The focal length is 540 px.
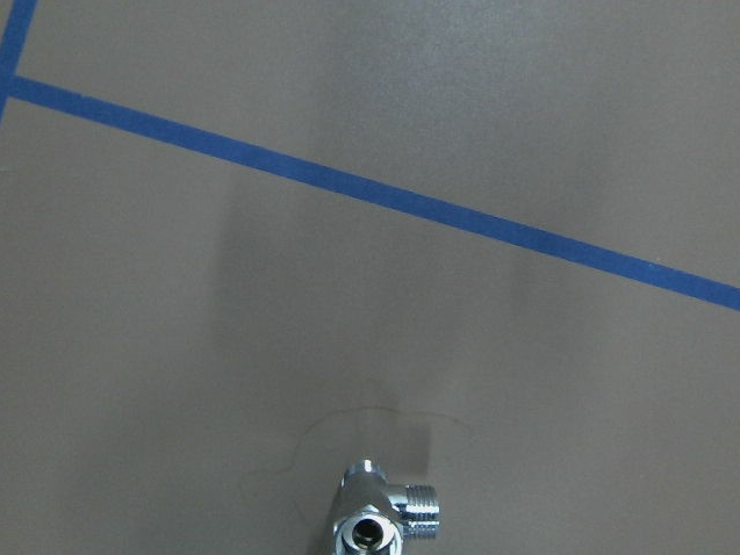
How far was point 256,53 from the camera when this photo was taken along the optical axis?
9.57 inches

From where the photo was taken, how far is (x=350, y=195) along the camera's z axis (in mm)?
245

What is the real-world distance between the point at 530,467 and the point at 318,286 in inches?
5.09

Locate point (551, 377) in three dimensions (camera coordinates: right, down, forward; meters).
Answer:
(0.084, 0.047, 0.249)

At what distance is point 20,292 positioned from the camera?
24.0 centimetres

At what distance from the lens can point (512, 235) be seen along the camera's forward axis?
24.8cm

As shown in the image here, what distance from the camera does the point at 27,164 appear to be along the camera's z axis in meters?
0.240

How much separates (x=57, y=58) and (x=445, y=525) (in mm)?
276

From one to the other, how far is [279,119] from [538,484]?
20.7 centimetres

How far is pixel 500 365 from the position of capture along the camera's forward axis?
0.815 ft

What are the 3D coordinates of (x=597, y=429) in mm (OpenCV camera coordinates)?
(106, 71, 250)

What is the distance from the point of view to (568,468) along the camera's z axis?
25.0 cm

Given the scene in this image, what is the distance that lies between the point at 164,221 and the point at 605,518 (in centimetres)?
24.6

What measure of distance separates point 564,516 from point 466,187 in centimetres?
16.0

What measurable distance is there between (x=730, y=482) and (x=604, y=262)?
121mm

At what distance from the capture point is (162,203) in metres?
0.242

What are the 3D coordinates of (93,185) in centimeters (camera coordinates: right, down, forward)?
(-12.4, -4.2, 24.1)

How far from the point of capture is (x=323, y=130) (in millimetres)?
244
